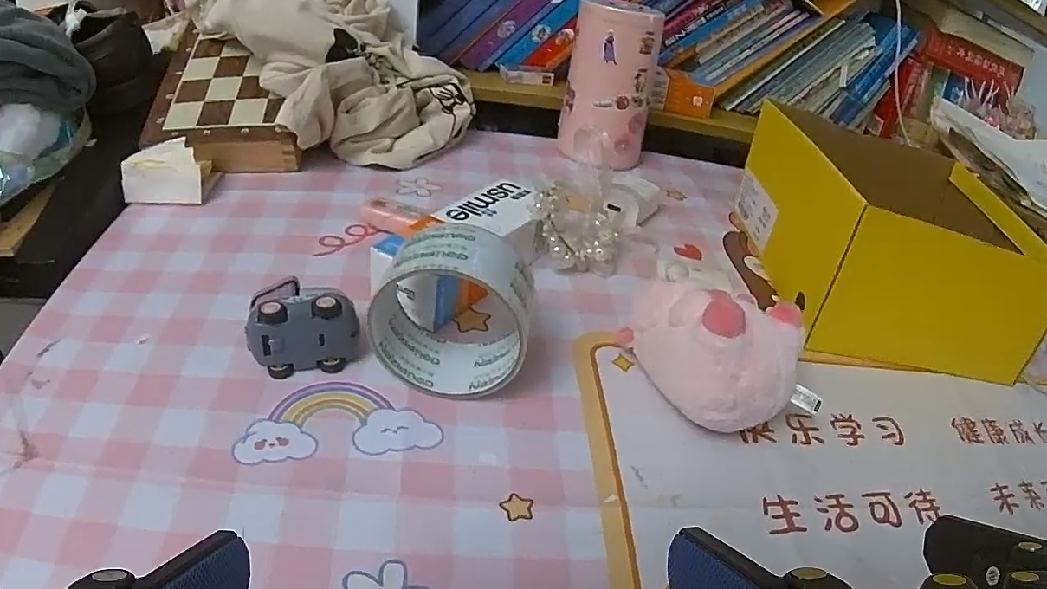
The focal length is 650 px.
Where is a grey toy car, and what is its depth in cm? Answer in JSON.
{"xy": [297, 326], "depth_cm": 33.4}
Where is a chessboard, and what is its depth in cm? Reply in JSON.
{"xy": [210, 99], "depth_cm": 51.5}
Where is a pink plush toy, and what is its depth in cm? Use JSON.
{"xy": [720, 357], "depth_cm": 29.7}
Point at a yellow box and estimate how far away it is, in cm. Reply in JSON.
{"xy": [903, 263], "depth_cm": 35.5}
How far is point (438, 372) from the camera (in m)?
0.36
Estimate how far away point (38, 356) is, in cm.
34.8
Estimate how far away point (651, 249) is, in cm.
49.1
